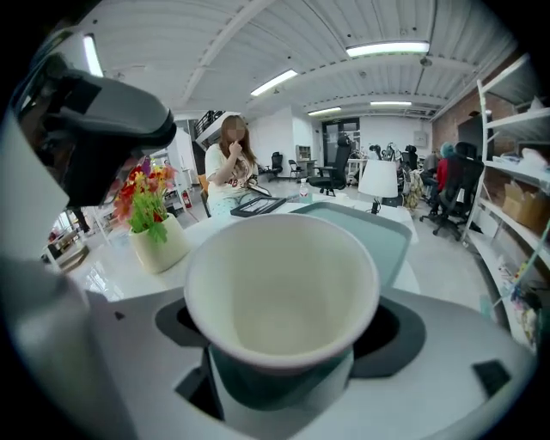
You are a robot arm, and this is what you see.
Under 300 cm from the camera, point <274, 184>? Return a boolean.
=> False
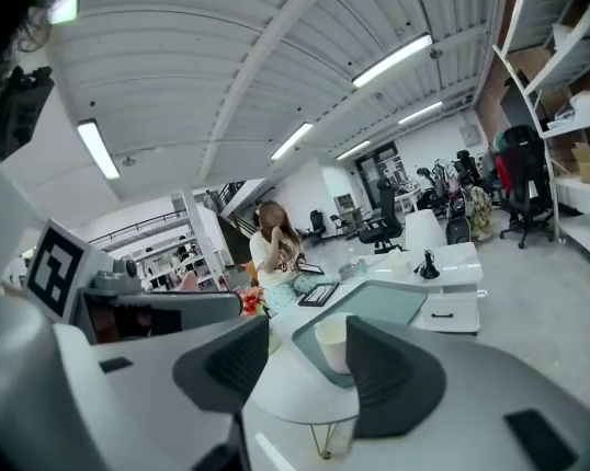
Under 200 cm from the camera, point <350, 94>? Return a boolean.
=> False
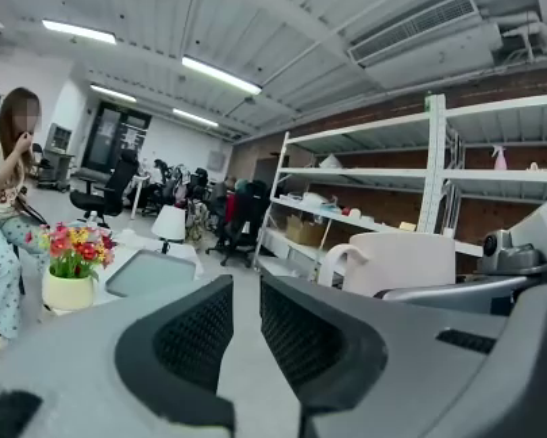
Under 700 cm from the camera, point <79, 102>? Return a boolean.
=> True
